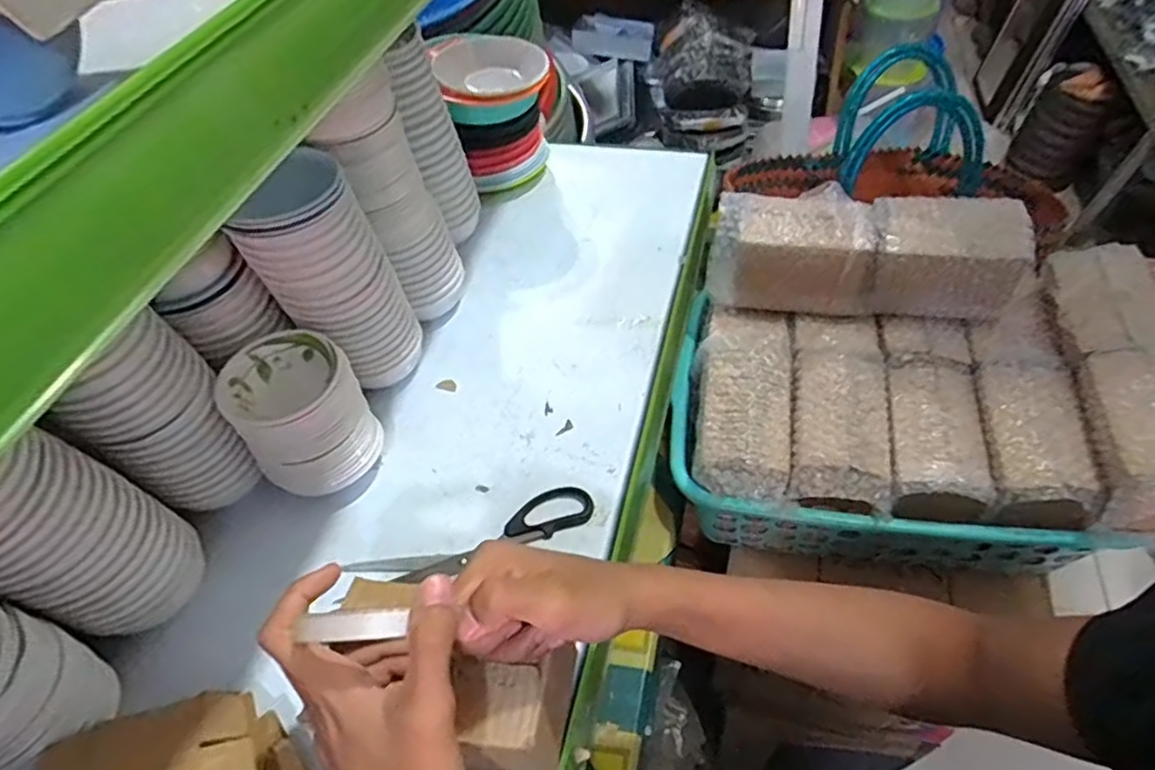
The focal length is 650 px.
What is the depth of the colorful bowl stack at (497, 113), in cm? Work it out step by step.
Opposite edges: (489, 34), (489, 194)
Real size ≈ 18.4 cm
Size in the image = 194 - 34 = 160 px
Depth = focal length · real size / size in the image = 650 · 18.4 / 160 = 74.7 cm
